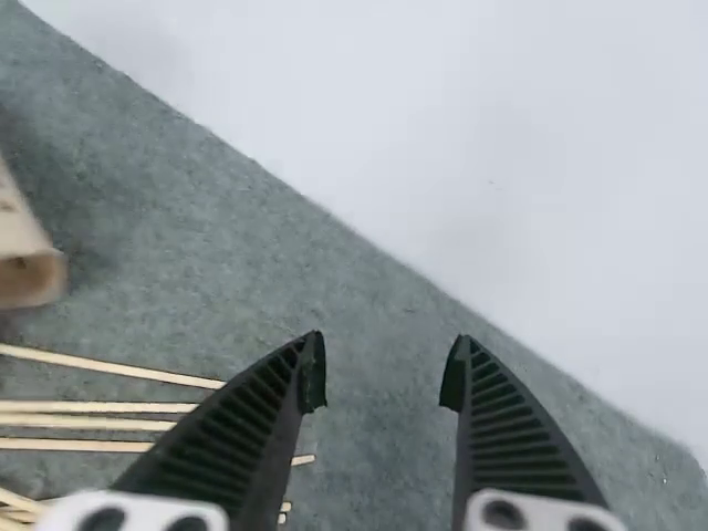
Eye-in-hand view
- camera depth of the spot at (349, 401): 39.0 centimetres
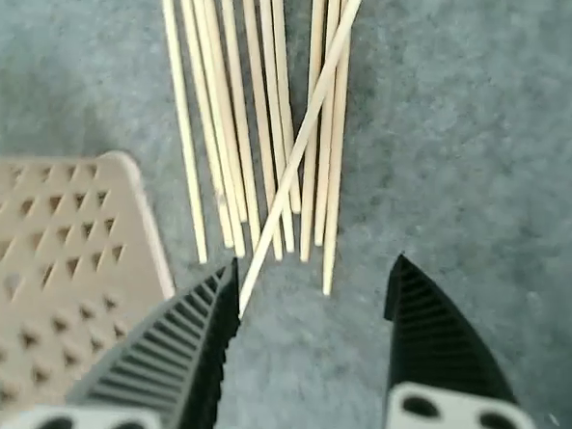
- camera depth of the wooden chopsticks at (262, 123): 21.1 centimetres
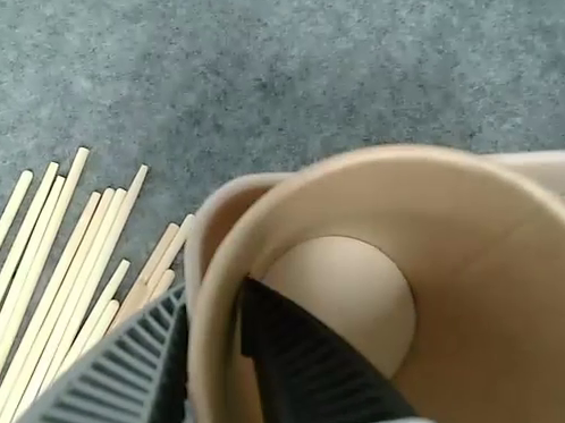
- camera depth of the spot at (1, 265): 20.6 centimetres
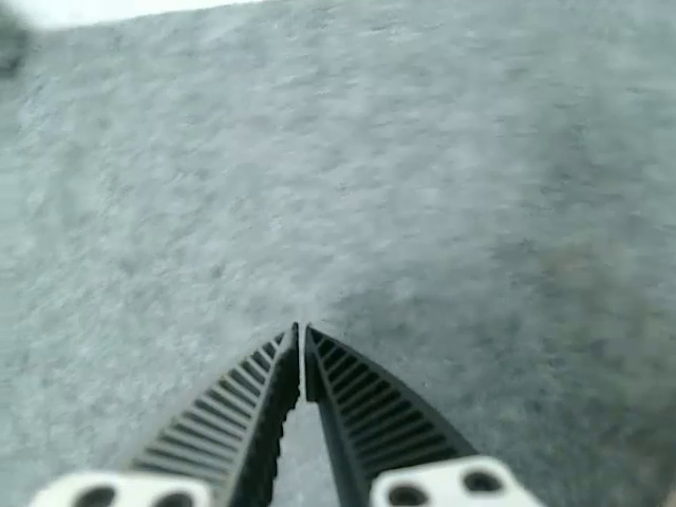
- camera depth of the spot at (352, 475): 7.9 centimetres
